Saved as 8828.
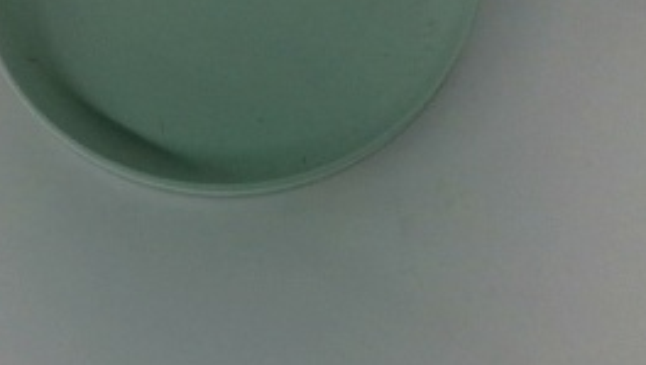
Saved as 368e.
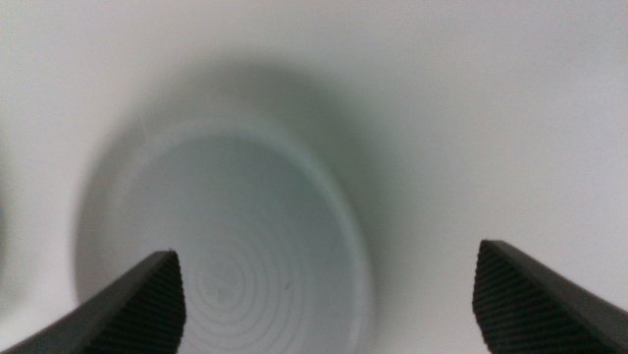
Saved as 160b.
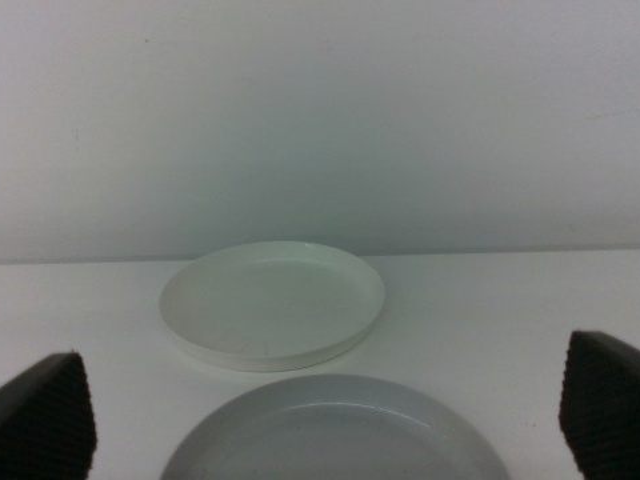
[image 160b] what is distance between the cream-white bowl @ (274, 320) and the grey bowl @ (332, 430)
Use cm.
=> 14.0 centimeters
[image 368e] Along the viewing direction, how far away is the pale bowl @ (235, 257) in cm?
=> Estimated at 23.4 centimeters.
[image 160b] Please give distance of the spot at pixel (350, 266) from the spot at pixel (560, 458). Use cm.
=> Just about 25.8 centimeters.
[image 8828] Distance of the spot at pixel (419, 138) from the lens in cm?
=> I'd estimate 41.3 centimeters.
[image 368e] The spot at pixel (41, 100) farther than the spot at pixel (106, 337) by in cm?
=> By about 20.0 centimeters.
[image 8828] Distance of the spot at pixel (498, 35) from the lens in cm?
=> I'd say 42.8 centimeters.
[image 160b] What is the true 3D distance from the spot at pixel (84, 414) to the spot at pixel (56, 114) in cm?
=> Looks like 54.6 centimeters.
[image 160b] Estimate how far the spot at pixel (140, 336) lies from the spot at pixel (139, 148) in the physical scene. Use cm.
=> Straight line: 22.6 centimeters.
